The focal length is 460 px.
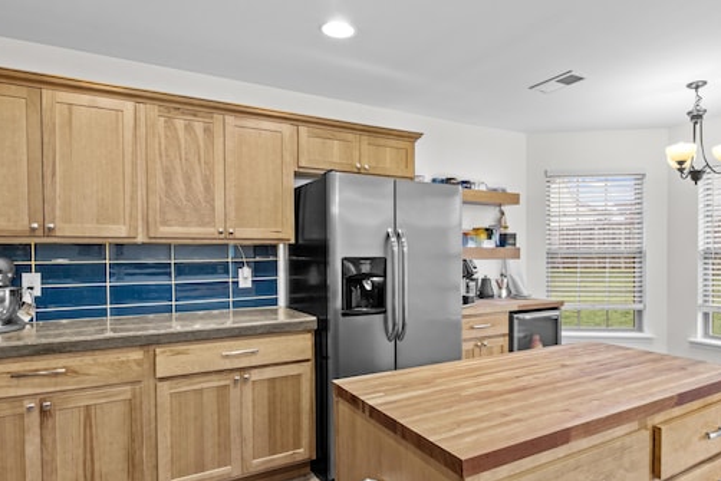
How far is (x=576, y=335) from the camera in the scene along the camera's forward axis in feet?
14.0

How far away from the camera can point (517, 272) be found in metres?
4.25

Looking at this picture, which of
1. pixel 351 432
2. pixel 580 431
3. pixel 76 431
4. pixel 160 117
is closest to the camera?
pixel 580 431

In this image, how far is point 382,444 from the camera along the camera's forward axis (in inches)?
46.5

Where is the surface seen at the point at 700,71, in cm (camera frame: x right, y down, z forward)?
(223, -111, 287)

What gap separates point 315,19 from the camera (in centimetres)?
239

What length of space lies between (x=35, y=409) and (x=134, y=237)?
3.16 feet

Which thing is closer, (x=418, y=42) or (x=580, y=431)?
(x=580, y=431)

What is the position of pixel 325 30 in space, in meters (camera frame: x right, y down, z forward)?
(-0.18, -1.11, 2.50)

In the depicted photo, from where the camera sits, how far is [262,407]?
2.61 m

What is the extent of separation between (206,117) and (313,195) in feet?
2.57

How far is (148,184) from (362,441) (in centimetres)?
207

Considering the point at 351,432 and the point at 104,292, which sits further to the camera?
the point at 104,292

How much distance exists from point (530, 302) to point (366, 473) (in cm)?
281

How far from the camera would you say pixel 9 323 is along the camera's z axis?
8.16 feet

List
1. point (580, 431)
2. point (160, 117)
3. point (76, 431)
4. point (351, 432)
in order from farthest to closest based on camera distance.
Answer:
point (160, 117) → point (76, 431) → point (351, 432) → point (580, 431)

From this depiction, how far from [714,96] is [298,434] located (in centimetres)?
388

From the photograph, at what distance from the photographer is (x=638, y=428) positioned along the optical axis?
119 cm

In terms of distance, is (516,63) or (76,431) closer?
(76,431)

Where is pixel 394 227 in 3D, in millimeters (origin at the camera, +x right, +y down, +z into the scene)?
(217, -78, 2830)

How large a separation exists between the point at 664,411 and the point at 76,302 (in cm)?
298

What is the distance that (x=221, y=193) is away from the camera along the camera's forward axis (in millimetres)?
2876

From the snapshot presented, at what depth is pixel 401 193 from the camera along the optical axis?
2.86 m
